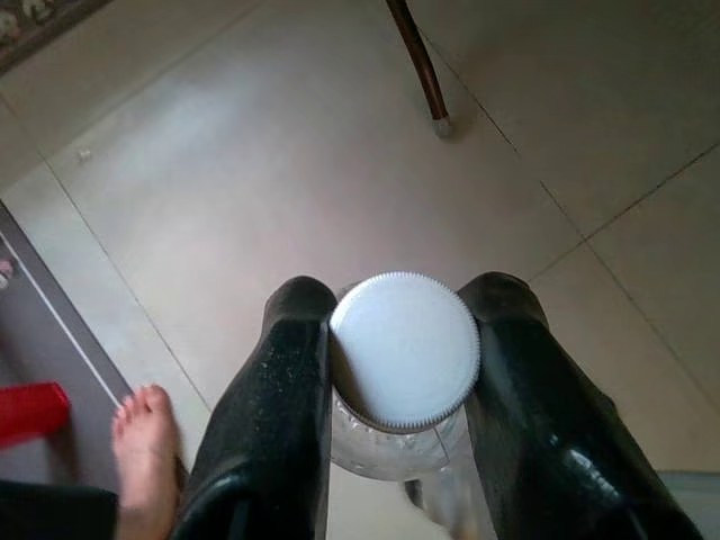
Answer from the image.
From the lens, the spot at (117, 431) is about 25.6 inches away.
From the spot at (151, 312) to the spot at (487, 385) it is 26.9 inches.
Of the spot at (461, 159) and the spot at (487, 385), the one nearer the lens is the spot at (487, 385).
